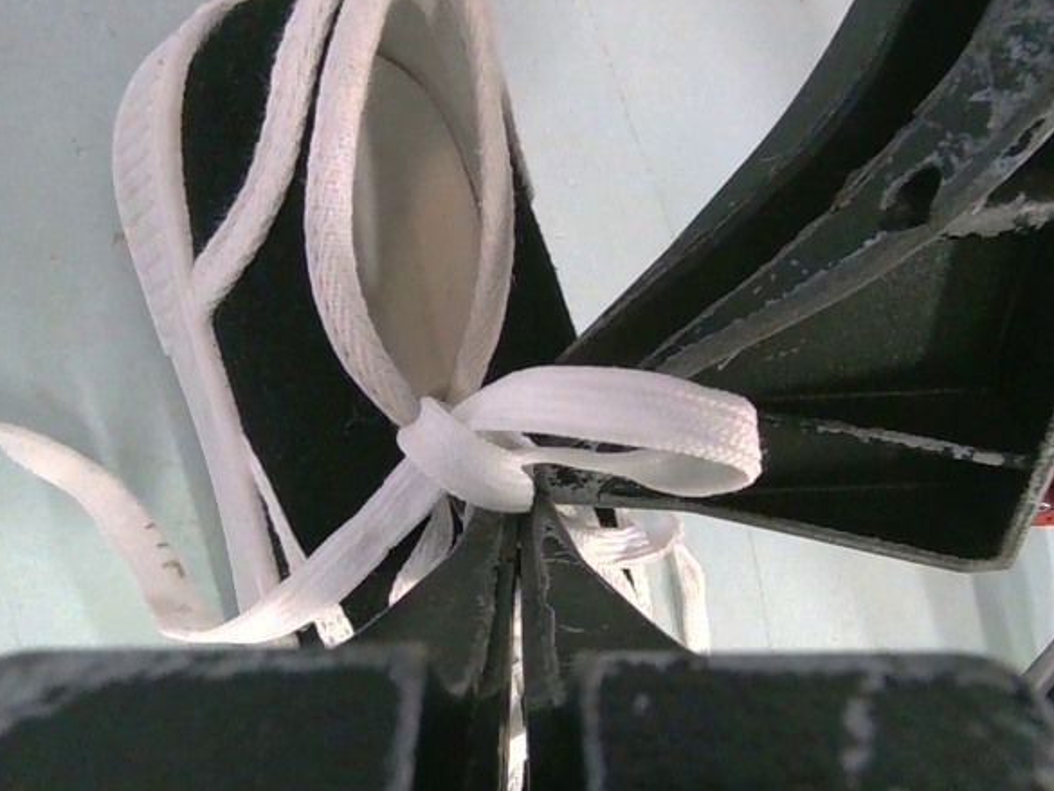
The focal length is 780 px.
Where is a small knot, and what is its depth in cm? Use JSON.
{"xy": [476, 469], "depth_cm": 12.1}
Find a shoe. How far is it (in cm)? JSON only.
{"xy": [337, 249], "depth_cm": 12.4}
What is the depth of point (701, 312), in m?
0.132
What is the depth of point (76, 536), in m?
0.162
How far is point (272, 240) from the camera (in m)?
0.131
